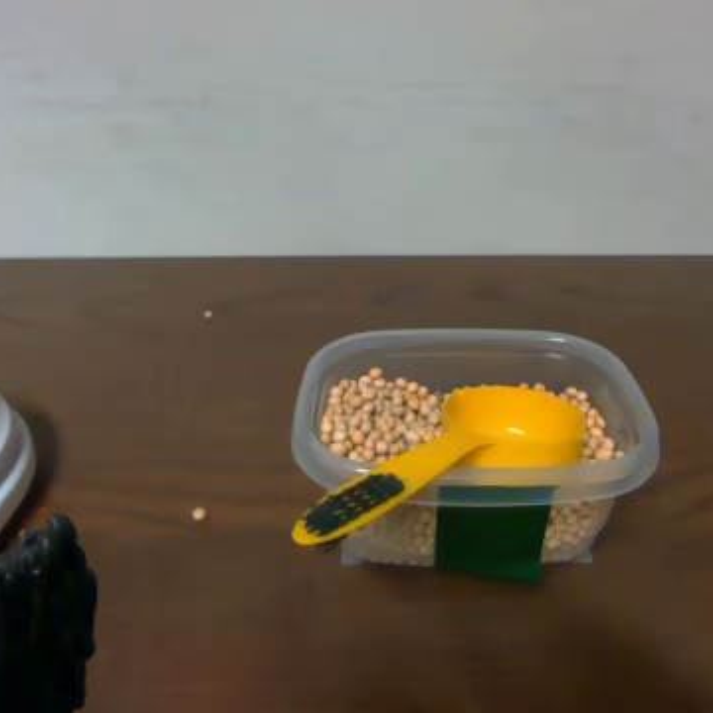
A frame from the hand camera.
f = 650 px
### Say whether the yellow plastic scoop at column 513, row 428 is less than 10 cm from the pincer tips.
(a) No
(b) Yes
a

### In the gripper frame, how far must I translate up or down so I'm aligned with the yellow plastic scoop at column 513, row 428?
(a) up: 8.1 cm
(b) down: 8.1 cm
b

